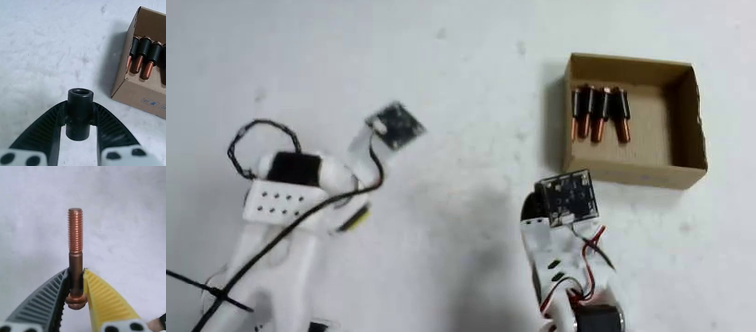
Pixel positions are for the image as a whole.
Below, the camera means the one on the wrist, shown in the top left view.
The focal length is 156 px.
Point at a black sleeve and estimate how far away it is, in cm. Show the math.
Position in the image: (79, 110)
Opposite edges: (80, 88), (80, 140)
Size in pixels = 140 - 88 = 52 px
Actual size ≈ 4.4 cm
Depth = focal length × actual size / size in pixels = 156 × 4.4 / 52 = 13.2 cm
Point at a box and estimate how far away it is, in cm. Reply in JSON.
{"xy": [147, 95], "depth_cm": 17.8}
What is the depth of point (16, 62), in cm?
22.3
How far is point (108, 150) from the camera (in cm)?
7.8
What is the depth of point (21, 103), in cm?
19.3
